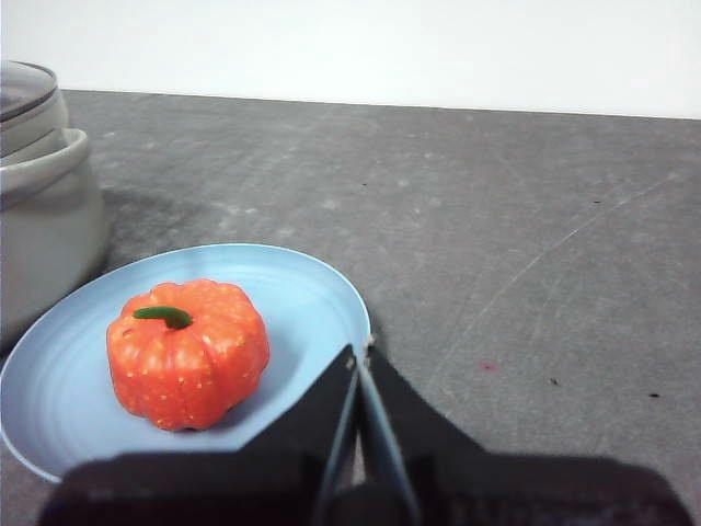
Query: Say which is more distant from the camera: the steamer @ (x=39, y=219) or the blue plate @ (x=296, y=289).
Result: The blue plate
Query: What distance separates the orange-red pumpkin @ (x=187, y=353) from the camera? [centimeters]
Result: 23.2 cm
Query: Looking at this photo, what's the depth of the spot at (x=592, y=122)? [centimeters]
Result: 66.2 cm
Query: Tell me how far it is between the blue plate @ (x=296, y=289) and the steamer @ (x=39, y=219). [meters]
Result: 0.158 m
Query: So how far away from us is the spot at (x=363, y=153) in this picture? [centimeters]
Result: 58.7 cm
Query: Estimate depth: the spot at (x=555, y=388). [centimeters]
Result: 27.9 cm
